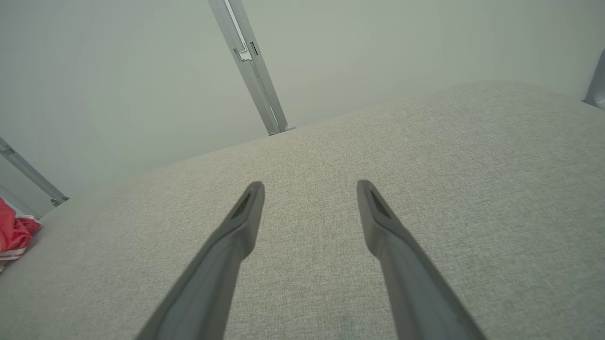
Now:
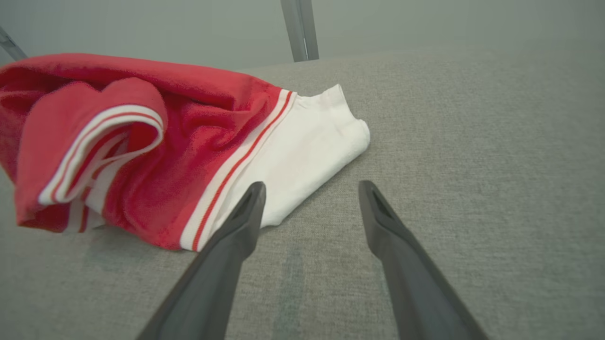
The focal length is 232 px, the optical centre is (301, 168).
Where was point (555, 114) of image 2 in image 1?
[442, 156]
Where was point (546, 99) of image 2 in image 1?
[437, 145]
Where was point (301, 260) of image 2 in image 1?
[274, 298]
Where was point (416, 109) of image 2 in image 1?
[348, 169]
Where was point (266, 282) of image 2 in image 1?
[251, 318]
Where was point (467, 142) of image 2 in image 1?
[381, 190]
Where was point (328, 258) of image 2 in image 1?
[292, 292]
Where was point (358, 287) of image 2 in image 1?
[312, 309]
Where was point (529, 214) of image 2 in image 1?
[419, 235]
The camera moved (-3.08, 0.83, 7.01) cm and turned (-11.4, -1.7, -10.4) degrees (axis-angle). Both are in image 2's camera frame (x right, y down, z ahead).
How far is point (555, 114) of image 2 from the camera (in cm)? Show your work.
In image 1: (442, 156)
Lens distortion: too large to triangulate
Depth ≈ 16.7 cm
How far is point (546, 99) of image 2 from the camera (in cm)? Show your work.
In image 1: (437, 145)
Lens distortion: too large to triangulate
Depth ≈ 18.1 cm
